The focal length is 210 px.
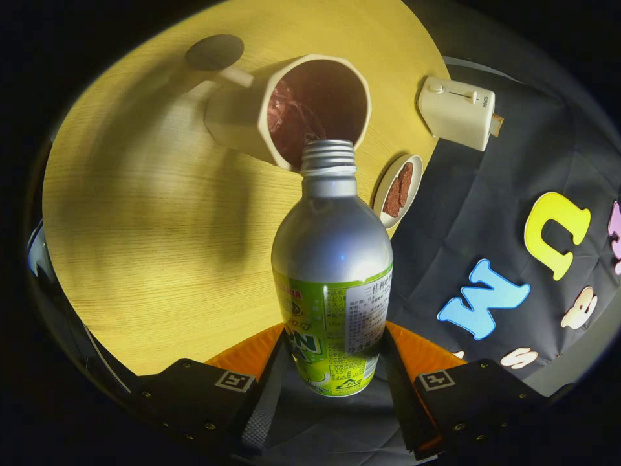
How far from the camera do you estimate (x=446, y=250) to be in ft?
2.123

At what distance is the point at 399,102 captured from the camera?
31.4 cm

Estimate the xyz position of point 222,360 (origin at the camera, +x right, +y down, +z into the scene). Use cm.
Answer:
(-5.0, 7.5, 8.5)

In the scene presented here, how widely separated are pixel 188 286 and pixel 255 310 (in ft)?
0.476

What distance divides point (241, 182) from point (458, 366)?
0.253 meters

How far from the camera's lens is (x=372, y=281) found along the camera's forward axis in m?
0.086

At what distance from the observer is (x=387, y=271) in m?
0.092

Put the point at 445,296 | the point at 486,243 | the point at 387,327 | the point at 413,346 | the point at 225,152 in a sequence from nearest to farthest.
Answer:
the point at 413,346 < the point at 387,327 < the point at 225,152 < the point at 486,243 < the point at 445,296

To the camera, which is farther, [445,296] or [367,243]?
[445,296]

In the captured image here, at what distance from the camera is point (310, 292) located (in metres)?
0.086

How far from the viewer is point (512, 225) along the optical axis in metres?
0.486

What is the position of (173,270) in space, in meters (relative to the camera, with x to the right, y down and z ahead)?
(-0.162, 0.046, 0.207)

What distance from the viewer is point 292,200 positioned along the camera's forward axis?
0.287 m

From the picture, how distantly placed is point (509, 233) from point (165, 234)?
0.895 m

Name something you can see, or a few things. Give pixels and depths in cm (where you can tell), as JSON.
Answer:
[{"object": "small dish", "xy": [398, 189], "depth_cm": 48.1}, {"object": "bottle", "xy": [333, 259], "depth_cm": 8.1}, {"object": "dark round coaster", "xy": [213, 52]}, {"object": "cup", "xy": [288, 109]}, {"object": "pale toaster", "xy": [457, 112], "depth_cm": 26.8}]

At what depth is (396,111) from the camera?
325mm

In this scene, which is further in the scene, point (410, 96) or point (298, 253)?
point (410, 96)
